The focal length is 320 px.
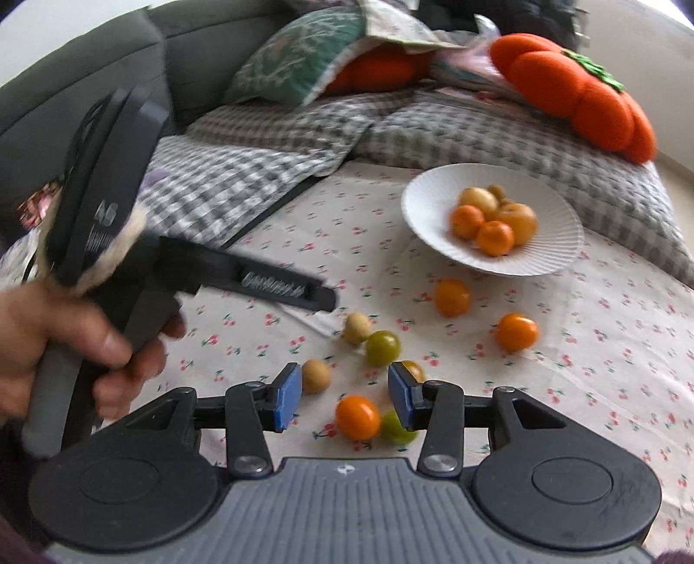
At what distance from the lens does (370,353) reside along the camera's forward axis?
0.260m

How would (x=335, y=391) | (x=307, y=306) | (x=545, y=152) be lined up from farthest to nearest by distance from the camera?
(x=545, y=152)
(x=335, y=391)
(x=307, y=306)

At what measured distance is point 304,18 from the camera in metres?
0.517

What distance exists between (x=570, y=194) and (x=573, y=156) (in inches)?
2.98

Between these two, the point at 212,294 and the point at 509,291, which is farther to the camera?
the point at 212,294

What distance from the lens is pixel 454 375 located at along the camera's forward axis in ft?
0.822

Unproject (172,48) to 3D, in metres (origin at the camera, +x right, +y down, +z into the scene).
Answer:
(-0.466, -0.664, 0.583)

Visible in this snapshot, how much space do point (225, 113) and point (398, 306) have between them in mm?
679

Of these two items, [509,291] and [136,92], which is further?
[509,291]

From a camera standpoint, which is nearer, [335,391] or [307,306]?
[307,306]

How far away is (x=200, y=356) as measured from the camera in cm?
29.2

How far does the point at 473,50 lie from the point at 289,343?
27.83 inches

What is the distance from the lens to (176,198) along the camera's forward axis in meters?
0.384

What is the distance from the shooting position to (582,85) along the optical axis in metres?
0.317

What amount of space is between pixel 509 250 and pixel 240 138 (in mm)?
563

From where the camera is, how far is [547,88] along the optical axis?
34.8 centimetres

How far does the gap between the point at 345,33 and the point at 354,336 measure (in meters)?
0.571

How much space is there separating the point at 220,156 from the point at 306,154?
0.471 ft

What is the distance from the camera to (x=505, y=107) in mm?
466

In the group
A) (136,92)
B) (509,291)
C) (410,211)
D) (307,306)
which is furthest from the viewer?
(410,211)

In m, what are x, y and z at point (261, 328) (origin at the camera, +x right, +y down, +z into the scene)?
(-0.082, 0.033, 0.308)

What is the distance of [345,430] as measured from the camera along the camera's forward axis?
0.219 metres

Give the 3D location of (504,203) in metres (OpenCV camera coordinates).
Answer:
(0.191, -0.109, 0.342)
